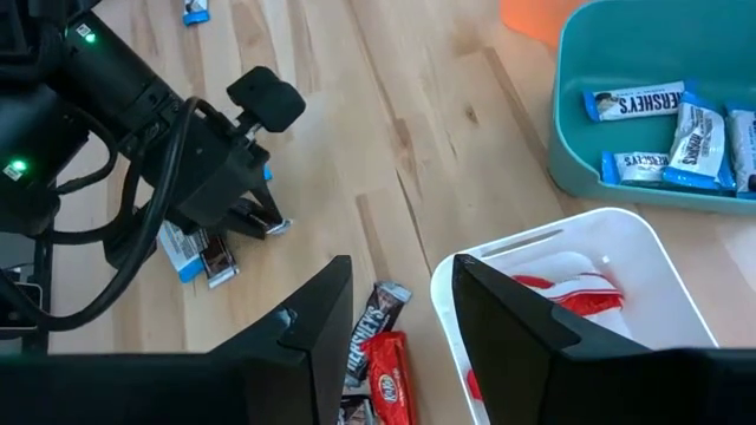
> fingertips to the white bin at (616, 267) under 9.9 centimetres? (Y/N)
N
